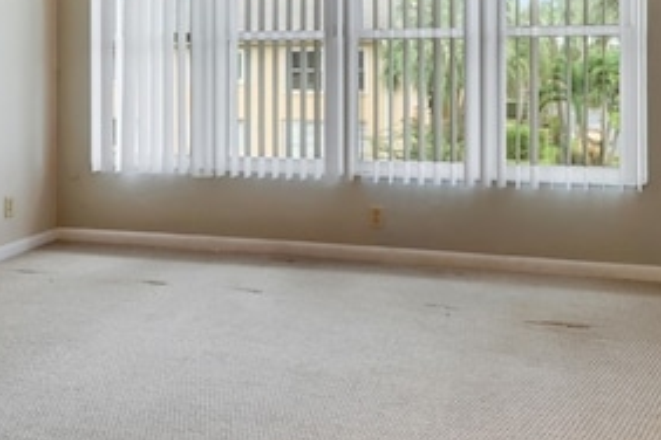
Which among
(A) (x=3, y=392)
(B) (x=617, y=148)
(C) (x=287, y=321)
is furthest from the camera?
(B) (x=617, y=148)

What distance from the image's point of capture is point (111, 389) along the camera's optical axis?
94.8 inches

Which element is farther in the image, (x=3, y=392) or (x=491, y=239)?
(x=491, y=239)

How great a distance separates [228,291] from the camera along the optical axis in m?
3.53

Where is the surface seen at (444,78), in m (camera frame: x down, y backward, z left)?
(-0.79, -3.84, -0.63)

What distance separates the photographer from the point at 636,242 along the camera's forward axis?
3.81m

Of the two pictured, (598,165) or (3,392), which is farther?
(598,165)

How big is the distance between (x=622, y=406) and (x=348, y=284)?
5.12 feet

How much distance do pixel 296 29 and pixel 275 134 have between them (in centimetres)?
63

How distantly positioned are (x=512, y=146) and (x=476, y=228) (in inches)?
19.5

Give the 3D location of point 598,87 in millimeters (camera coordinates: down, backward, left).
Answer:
(-699, -3661, -1392)

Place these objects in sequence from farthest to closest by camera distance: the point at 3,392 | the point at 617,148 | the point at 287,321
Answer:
the point at 617,148 → the point at 287,321 → the point at 3,392

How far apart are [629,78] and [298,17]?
1.81 metres

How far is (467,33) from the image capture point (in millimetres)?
3734

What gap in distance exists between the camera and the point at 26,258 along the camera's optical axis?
410 centimetres

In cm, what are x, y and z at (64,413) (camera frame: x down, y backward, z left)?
(57, -223, 81)

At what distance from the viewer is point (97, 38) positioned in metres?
4.26

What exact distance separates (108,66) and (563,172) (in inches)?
108

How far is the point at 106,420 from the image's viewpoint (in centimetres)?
220

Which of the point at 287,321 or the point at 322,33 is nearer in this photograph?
the point at 287,321

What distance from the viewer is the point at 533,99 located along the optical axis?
3744 millimetres

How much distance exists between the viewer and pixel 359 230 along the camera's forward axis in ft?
13.6

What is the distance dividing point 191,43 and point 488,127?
5.96ft
